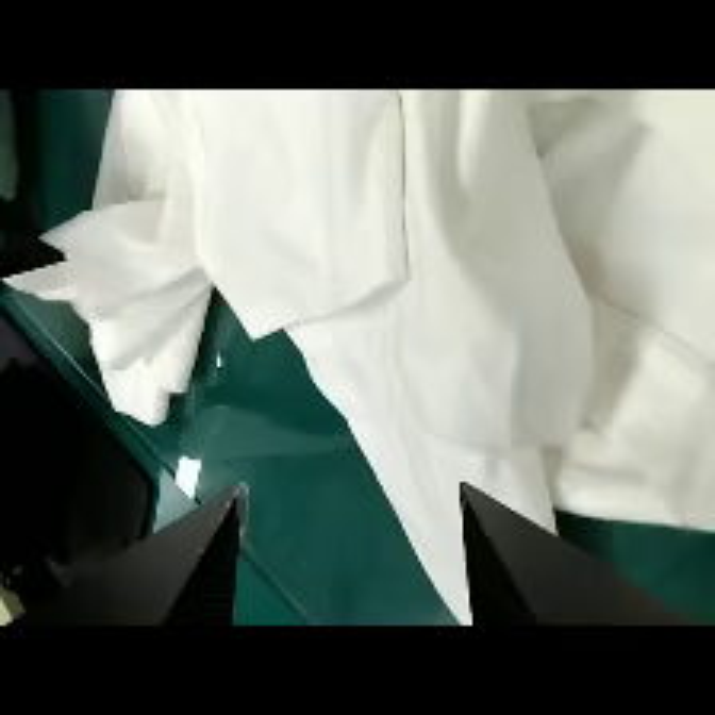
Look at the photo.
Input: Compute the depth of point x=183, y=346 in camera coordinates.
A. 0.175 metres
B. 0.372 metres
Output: B. 0.372 metres
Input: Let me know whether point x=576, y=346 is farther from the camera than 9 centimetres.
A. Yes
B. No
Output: A. Yes
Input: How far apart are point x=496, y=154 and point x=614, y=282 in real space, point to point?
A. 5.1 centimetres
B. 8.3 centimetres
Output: A. 5.1 centimetres
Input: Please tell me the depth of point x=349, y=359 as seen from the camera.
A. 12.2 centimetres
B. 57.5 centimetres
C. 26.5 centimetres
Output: C. 26.5 centimetres
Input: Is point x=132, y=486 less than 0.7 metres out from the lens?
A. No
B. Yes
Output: B. Yes
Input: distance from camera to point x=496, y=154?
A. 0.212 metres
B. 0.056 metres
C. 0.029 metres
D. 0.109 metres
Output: A. 0.212 metres
